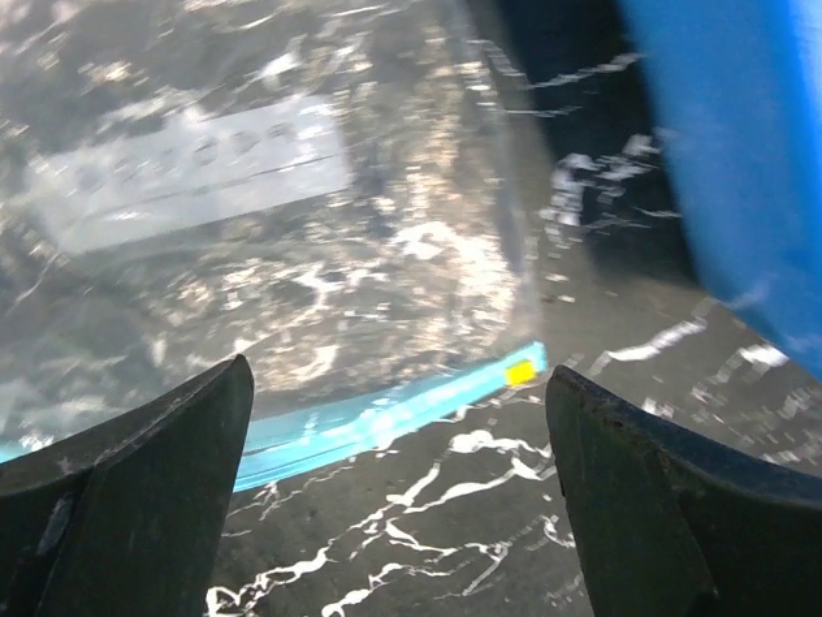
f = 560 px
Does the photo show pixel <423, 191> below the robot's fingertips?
No.
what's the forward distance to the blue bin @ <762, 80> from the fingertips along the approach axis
5.0 centimetres.
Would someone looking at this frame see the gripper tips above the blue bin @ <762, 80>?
No.
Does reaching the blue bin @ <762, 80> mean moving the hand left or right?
Right.
